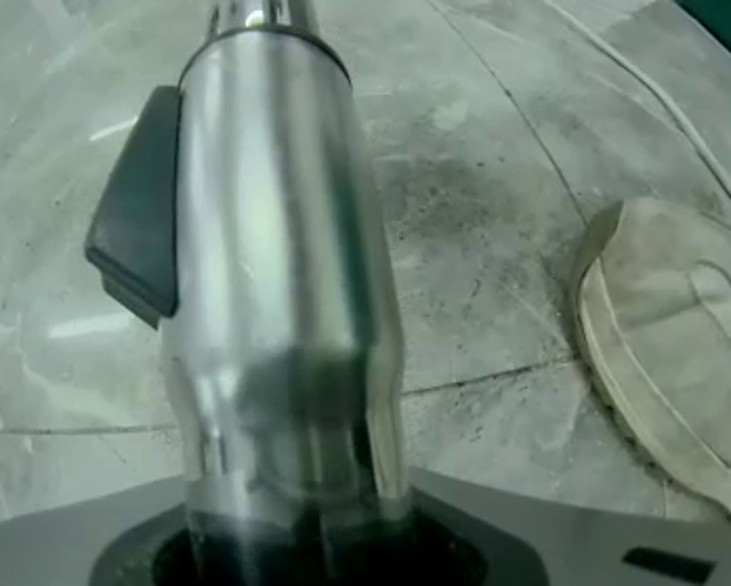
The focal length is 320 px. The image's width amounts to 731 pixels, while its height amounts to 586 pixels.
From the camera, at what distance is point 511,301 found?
0.133 m

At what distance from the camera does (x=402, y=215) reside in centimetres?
14.5

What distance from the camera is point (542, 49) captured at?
21.6cm

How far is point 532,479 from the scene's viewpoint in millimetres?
108

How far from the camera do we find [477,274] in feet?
0.449

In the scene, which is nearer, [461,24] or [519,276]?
[519,276]

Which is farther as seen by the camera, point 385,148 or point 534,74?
point 534,74

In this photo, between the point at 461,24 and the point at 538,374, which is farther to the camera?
the point at 461,24

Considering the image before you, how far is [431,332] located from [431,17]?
0.877 ft

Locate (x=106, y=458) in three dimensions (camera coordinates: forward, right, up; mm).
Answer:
(96, -105, -69)

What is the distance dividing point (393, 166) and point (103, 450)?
188mm

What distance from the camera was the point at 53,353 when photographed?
0.109 meters

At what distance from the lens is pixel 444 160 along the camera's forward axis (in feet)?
0.522

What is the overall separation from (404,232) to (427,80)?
0.392 feet

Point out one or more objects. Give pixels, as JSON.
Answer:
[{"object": "beige shoe", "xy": [727, 345]}, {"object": "black catch", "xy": [139, 206]}, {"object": "thermos", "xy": [278, 227]}]

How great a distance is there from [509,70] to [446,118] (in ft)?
0.284

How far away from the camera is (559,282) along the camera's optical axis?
5.43 inches

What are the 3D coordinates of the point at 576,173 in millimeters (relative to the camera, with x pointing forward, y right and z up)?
(164, 122, 68)
